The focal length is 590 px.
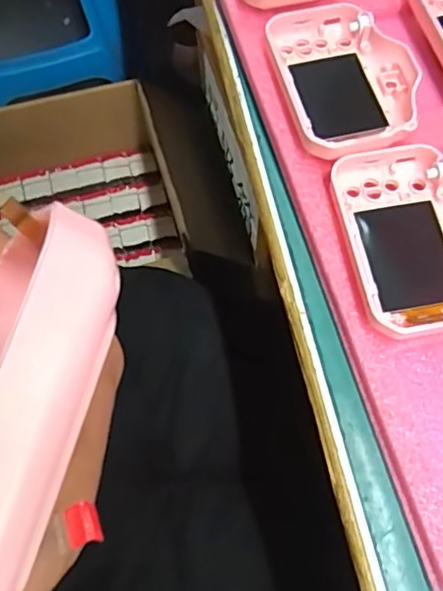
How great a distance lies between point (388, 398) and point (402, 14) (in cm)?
20.5

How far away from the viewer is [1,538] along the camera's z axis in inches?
3.58

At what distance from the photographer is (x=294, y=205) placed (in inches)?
10.34

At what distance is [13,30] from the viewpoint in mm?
1389

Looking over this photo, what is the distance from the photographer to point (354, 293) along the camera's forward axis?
0.24 meters

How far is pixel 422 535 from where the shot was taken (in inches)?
8.16

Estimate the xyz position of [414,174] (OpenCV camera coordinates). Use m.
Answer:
(0.087, -0.054, 0.259)

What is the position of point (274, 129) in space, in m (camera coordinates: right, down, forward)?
(0.026, -0.077, 0.274)

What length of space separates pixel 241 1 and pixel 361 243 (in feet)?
0.48

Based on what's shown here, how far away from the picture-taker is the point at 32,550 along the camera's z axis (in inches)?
3.61

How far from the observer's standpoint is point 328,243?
24.8cm

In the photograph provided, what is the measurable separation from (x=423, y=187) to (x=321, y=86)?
0.08 metres

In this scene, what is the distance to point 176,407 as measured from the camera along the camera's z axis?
434mm

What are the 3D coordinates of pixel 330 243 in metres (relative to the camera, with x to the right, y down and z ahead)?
(0.047, -0.022, 0.248)

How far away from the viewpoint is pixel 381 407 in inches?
8.78
